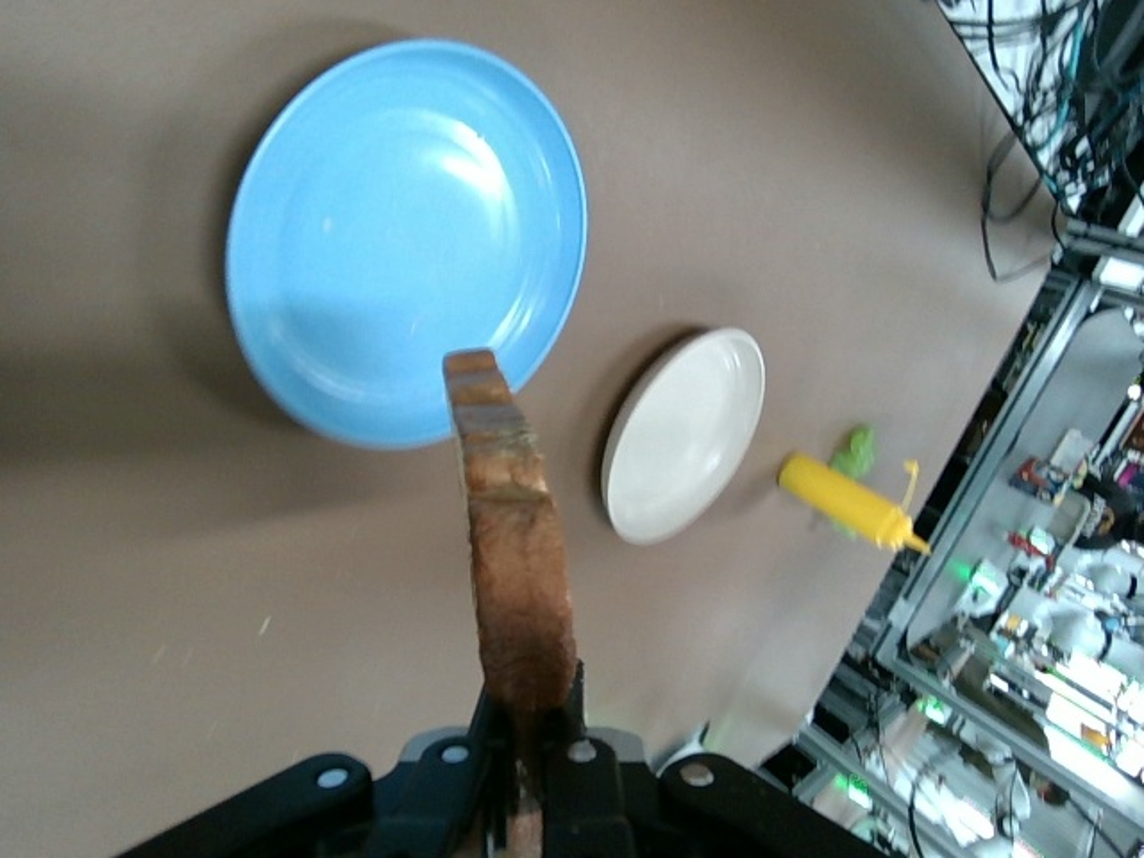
[request] Can you estimate how wide the slice actually is? (in mm)
[reply] approximately 17 mm
[request] When you look at this photo, can you tell me which of the two, the blue plate or the slice, is positioned farther away from the camera that took it?
[reply] the blue plate
